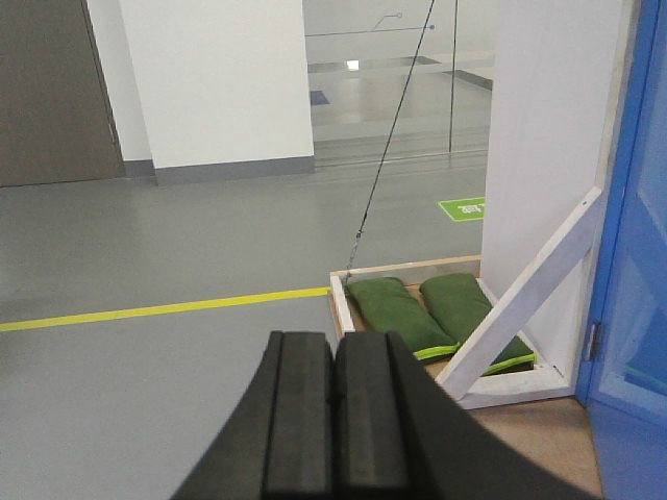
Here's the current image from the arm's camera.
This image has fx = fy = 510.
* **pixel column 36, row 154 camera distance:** 10.6 feet
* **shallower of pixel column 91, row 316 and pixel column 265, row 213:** Pixel column 91, row 316
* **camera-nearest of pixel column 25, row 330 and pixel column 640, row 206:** Pixel column 640, row 206
